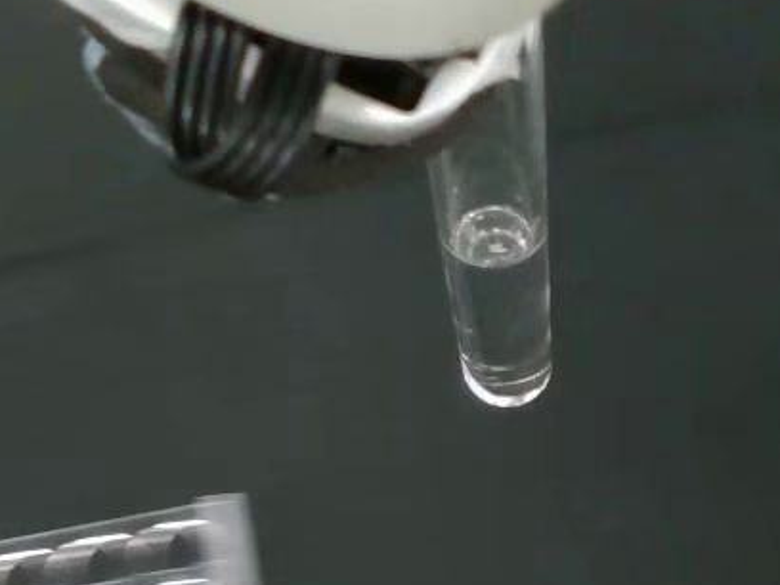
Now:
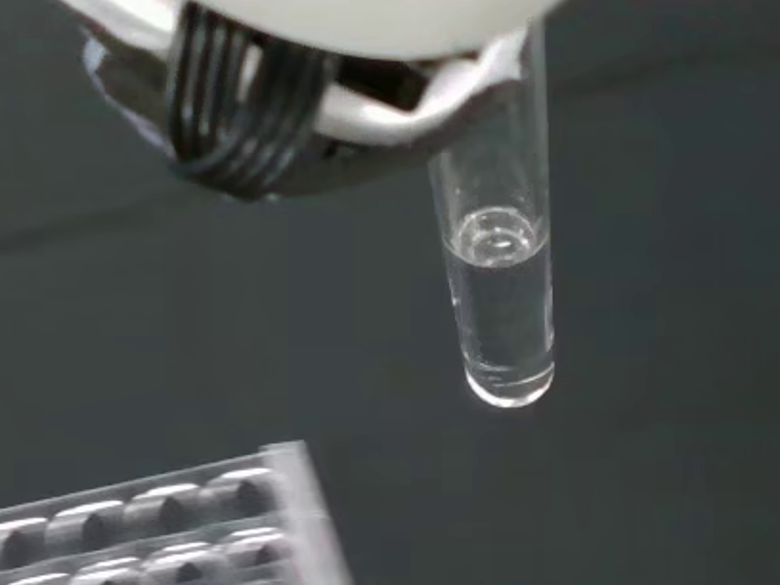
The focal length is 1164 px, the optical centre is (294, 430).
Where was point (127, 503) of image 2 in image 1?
[53, 552]
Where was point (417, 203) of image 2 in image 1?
[360, 261]
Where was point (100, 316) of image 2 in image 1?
[36, 361]
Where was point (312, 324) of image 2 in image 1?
[248, 377]
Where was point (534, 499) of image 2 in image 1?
[456, 562]
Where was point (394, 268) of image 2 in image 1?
[333, 325]
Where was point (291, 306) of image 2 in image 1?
[228, 359]
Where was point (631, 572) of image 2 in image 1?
out of view
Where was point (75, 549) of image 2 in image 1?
out of view
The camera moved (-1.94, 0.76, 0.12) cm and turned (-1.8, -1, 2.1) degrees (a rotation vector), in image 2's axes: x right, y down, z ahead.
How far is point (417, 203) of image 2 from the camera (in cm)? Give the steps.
Match in image 1: (360, 261)
Lens distortion: small
Without the rotation = (360, 261) rotated by (1.8, 1, -2.1) degrees = (374, 221)
Parallax in x = 374 - 417 = -43 px
Pixels from centre = 374 - 294 = 80 px
Depth = (focal length * move right - pixels from centre * move ahead) / parallax = (1164 * (-1.94) - 80 * 0.12) / (-43) = (-2258.16 - 9.6) / (-43) = -2267.76 / (-43) = 52.7 cm
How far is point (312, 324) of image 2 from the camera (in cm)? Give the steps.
Match in image 1: (248, 377)
Lens distortion: small
Without the rotation = (248, 377) rotated by (1.8, 1, -2.1) degrees = (266, 342)
Parallax in x = 266 - 312 = -46 px
Pixels from centre = 266 - 294 = -28 px
Depth = (focal length * move right - pixels from centre * move ahead) / parallax = (1164 * (-1.94) - (-28) * 0.12) / (-46) = (-2258.16 - (-3.36)) / (-46) = -2254.8 / (-46) = 49.0 cm
